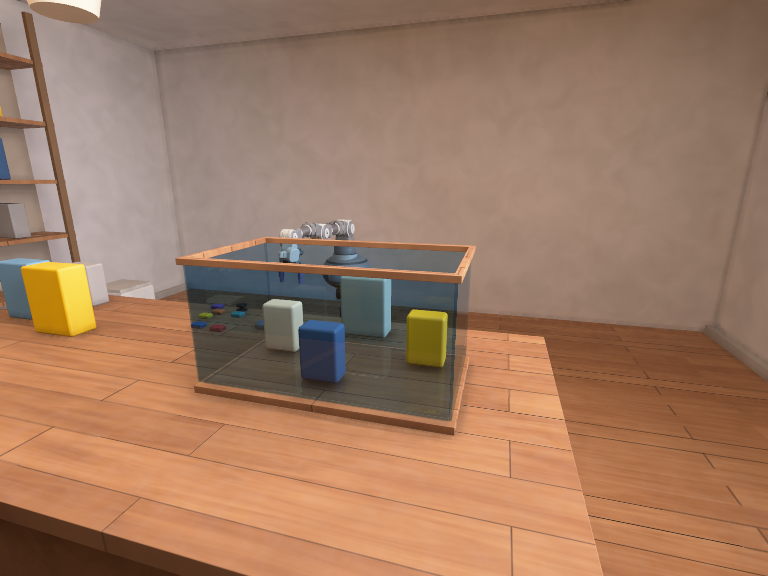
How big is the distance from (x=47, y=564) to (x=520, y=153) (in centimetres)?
465.5

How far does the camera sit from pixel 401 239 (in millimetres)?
5027

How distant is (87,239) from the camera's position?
15.218ft

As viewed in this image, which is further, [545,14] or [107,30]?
[107,30]

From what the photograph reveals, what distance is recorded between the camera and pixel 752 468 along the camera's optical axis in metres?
2.30

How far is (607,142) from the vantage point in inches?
164.10

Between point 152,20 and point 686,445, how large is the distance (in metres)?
6.04

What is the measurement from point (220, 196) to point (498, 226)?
3.73 m

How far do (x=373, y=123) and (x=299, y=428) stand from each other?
4342mm

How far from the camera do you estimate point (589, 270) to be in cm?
451.8

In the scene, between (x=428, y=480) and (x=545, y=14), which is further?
(x=545, y=14)

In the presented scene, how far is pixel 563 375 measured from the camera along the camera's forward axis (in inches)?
133.51

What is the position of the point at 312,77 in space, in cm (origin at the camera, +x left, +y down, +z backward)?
(85.3, -251.1, -483.6)

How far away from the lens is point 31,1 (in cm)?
179.4

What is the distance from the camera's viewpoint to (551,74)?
415.6 cm

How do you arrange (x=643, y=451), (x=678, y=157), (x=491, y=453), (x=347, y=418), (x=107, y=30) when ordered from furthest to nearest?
(x=107, y=30), (x=678, y=157), (x=643, y=451), (x=347, y=418), (x=491, y=453)

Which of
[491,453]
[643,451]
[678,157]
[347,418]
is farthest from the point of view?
[678,157]

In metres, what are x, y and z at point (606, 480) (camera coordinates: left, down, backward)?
(-1.212, 1.048, -2.208)

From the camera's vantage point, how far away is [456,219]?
15.689 ft

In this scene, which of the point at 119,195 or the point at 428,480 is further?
the point at 119,195

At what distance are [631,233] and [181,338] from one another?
442.1 cm

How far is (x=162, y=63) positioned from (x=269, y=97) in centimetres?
162.4

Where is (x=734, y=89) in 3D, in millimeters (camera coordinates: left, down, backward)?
(-3271, -1852, -3783)
